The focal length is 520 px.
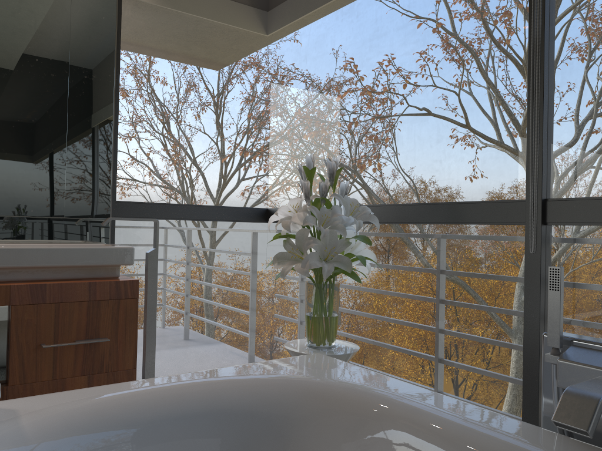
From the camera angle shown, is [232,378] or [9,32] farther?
[9,32]

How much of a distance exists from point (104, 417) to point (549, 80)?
5.37m

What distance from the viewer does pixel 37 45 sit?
2.52 metres

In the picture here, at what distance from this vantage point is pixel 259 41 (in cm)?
901

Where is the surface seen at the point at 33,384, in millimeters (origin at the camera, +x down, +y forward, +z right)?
(666, 2107, -1082)

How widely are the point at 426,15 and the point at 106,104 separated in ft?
9.82

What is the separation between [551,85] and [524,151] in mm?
7816

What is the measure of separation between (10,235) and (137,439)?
5.17ft

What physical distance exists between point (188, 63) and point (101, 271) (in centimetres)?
731

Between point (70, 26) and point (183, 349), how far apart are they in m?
6.29

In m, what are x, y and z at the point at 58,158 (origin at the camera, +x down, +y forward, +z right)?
(-0.30, 2.57, -1.20)

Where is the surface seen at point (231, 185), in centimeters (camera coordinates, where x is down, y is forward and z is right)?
(-39, 594, -79)

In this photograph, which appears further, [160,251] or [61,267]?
[160,251]

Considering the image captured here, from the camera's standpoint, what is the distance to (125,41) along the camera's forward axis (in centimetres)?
851

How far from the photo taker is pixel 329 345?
6.83 feet

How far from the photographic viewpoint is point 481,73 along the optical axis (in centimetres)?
1219

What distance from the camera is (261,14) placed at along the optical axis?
3286mm

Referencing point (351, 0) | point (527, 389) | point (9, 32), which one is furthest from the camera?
point (351, 0)

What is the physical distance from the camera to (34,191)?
2.51 meters

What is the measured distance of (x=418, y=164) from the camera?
4.37 meters

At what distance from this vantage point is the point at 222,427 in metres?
1.44

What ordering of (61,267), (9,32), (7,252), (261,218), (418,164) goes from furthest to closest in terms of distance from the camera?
(418,164)
(261,218)
(9,32)
(61,267)
(7,252)

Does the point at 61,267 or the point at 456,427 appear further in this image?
the point at 61,267
